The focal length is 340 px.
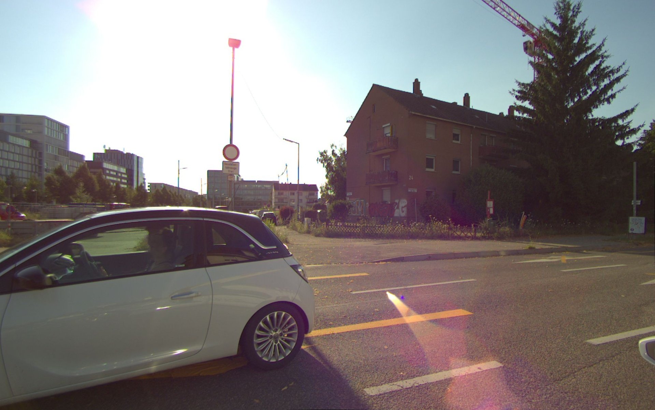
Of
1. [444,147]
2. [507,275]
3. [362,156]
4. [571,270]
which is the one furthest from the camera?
[362,156]

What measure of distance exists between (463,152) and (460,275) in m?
27.1

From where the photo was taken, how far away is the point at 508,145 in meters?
30.2

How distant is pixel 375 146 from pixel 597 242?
18.0 m

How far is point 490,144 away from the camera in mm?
32215

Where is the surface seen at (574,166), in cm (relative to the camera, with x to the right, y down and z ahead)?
(1793, -291, 2463)

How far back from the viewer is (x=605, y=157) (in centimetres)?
2518

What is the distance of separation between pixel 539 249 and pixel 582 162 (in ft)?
55.6

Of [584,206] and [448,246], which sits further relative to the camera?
[584,206]

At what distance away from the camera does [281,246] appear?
3.31 m

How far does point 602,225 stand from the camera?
70.5 ft

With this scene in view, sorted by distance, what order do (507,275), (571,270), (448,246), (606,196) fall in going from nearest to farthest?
1. (507,275)
2. (571,270)
3. (448,246)
4. (606,196)

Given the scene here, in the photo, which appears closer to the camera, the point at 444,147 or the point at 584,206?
the point at 584,206

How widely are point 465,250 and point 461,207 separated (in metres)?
17.0

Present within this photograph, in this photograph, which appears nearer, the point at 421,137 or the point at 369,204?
the point at 421,137

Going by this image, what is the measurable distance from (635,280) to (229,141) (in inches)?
465

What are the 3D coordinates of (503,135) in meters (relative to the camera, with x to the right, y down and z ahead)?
(18.12, -7.25, 35.13)

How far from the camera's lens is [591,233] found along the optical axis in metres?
19.8

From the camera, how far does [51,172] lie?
7800cm

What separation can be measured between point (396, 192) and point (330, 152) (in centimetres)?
3242

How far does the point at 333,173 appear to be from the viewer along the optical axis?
56.5 metres

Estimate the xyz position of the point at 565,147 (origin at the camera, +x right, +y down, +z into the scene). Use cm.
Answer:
(1920, -471, 2736)

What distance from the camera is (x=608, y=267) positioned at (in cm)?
869
